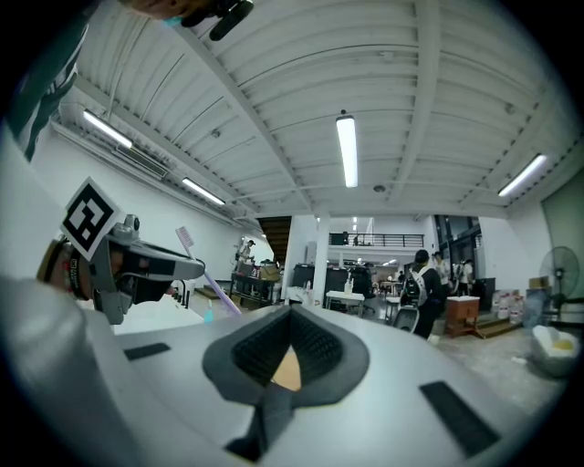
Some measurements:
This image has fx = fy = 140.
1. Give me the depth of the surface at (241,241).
about 5.09 meters
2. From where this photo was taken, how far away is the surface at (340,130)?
about 1.19 meters
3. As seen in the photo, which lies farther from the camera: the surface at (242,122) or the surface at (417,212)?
the surface at (417,212)
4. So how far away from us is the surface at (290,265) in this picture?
about 3.54 meters
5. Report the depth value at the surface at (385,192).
about 2.51 meters
